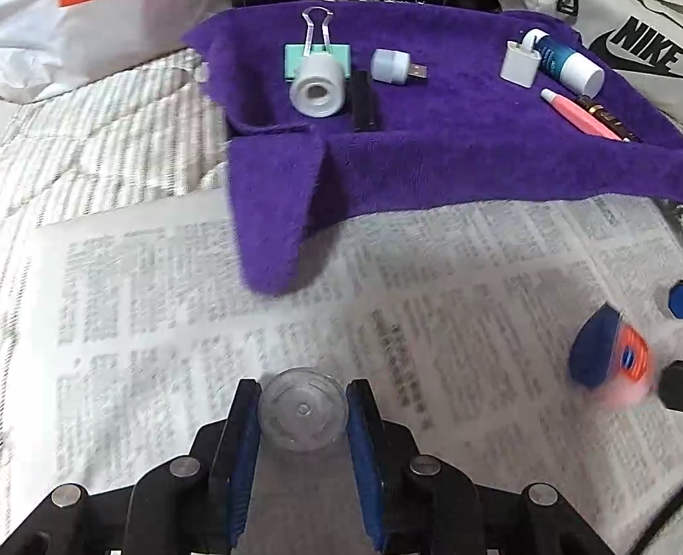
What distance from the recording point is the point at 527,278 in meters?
0.16

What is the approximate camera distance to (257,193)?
13.5 cm

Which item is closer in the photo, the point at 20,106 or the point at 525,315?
the point at 525,315

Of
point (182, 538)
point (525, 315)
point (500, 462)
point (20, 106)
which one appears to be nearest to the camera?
point (182, 538)

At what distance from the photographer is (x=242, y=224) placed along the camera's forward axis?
13.6cm

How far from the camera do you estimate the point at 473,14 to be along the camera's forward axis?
0.935 ft

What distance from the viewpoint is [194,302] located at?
0.14 metres

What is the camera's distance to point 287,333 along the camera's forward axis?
5.46 inches

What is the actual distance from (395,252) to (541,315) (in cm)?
6.8

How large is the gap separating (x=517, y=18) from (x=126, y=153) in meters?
0.38

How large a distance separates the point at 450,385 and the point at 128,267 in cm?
13.5

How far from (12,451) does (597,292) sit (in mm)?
259

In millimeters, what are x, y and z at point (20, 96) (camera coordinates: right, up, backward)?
(-271, 163, -229)

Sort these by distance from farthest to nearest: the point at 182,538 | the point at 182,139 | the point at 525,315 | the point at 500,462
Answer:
the point at 182,139 → the point at 525,315 → the point at 500,462 → the point at 182,538

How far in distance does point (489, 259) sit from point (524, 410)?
68mm

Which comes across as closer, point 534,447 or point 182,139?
point 534,447

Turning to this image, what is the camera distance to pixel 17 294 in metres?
0.14

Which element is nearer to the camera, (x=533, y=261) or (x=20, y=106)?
(x=533, y=261)

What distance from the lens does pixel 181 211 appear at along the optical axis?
16.8 cm

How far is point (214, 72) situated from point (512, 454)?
0.23 metres

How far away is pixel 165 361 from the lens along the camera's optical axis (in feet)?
0.42

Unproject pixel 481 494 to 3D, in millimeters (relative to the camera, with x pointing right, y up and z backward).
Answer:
(32, -47, -73)

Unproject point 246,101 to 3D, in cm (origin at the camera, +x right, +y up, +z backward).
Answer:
(-4.5, 8.6, -17.4)
